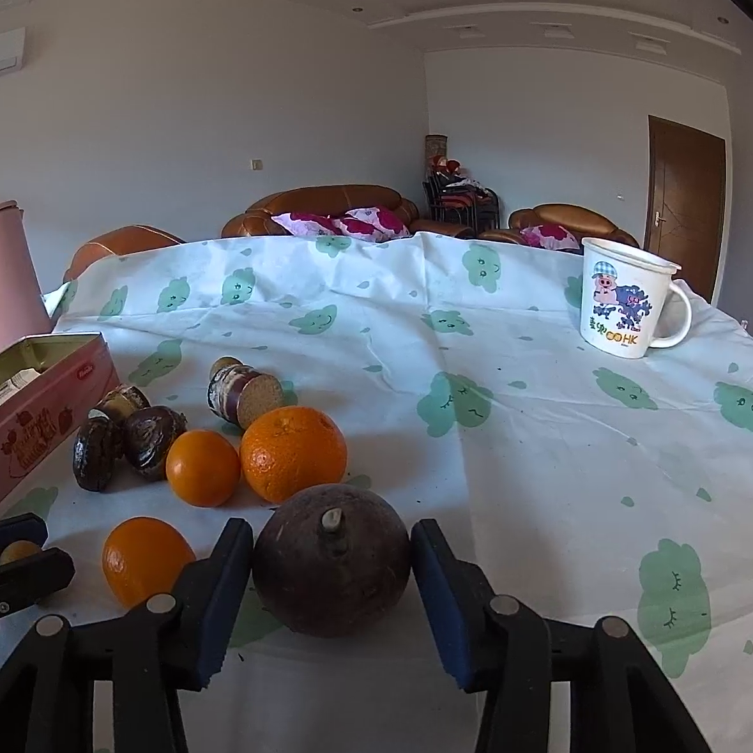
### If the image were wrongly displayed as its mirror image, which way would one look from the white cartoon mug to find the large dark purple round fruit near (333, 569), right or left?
right

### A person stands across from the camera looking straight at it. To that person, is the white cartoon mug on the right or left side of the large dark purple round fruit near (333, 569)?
left

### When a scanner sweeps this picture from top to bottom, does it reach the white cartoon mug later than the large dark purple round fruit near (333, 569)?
no

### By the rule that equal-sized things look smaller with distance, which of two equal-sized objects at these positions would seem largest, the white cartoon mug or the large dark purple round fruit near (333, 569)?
the large dark purple round fruit

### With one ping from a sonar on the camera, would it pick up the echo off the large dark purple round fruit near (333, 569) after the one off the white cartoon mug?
no

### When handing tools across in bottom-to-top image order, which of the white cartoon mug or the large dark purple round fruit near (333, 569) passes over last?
the white cartoon mug

